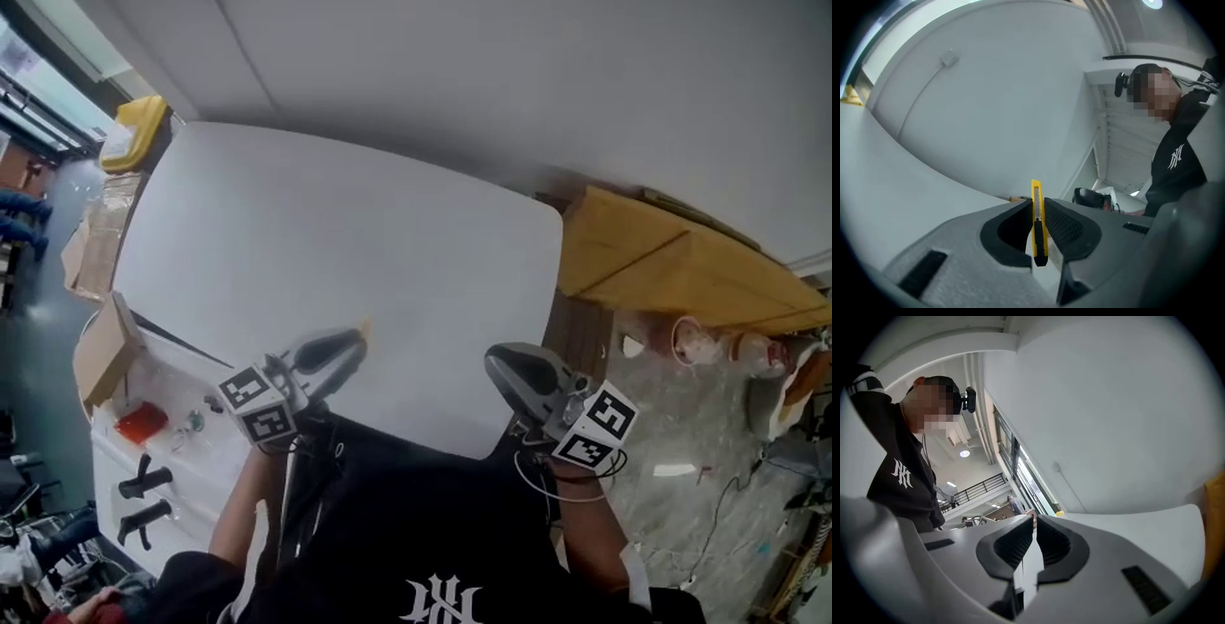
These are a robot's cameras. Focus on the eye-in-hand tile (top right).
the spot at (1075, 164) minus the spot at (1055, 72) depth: 80.3 centimeters.
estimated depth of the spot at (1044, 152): 91.8 centimeters.
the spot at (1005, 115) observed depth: 58.2 centimeters.
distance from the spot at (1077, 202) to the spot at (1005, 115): 62.4 centimeters.
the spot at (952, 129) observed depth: 41.7 centimeters.
